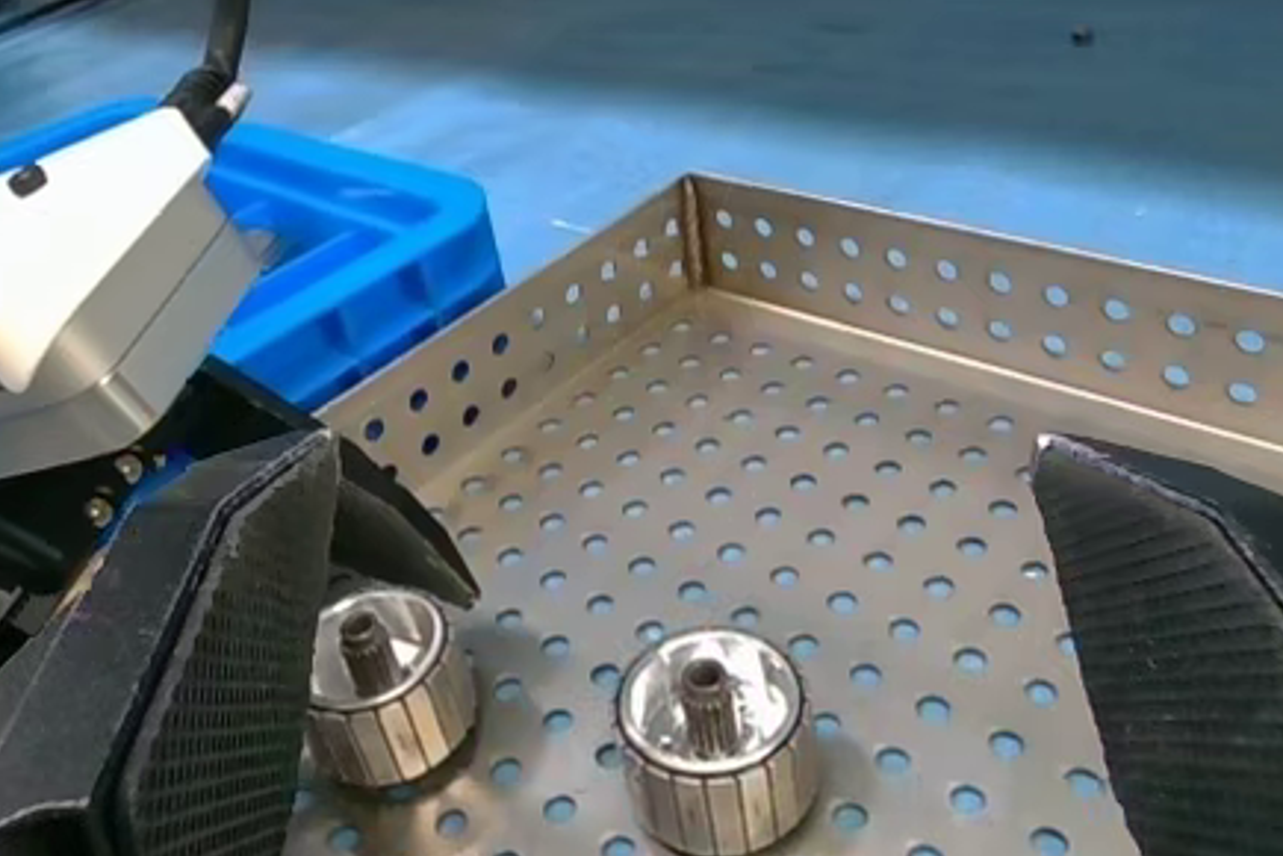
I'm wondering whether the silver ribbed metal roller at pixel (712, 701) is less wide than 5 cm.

Yes.

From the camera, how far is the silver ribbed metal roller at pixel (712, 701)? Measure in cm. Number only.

19.0

